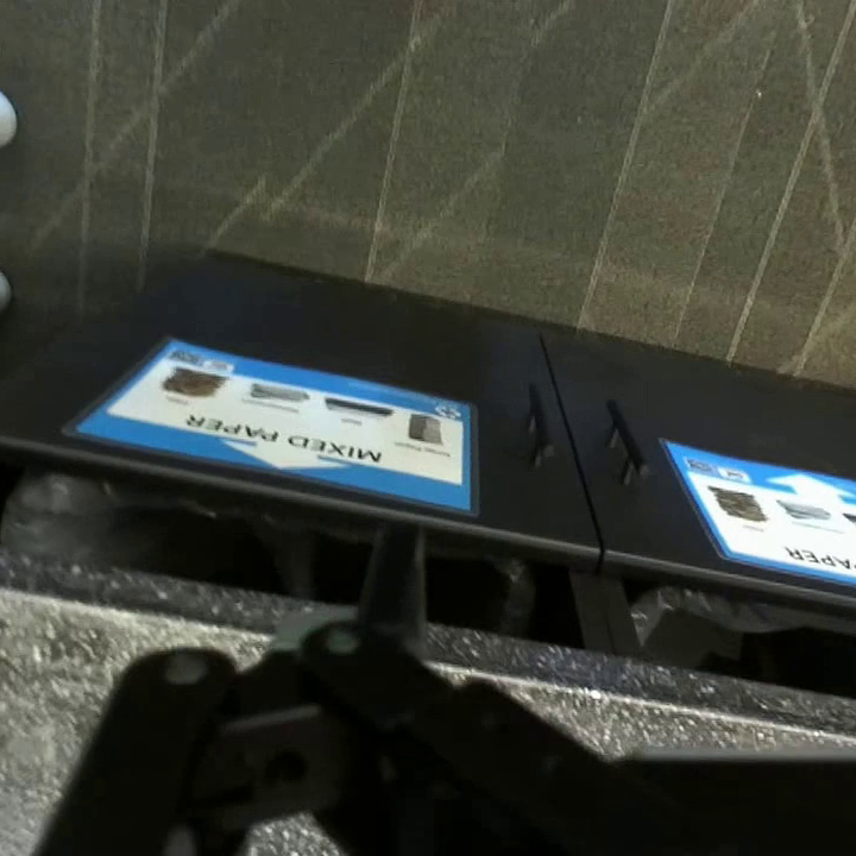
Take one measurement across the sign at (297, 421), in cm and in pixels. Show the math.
Real size ≈ 28.1 cm
Edges: (121, 387), (473, 456)
Size in pixels = √((473 − 121)² + (456 − 387)²) = 359 px
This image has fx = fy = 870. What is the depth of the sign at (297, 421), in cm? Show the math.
Depth = focal length × real size ÷ size in pixels = 870 × 28.1 ÷ 359 = 68.1 cm
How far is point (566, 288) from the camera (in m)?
1.24
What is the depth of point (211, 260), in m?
1.12
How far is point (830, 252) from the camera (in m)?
1.23
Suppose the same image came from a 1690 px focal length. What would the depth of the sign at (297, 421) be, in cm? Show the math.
Depth = focal length × real size ÷ size in pixels = 1690 × 28.1 ÷ 359 = 132.3 cm
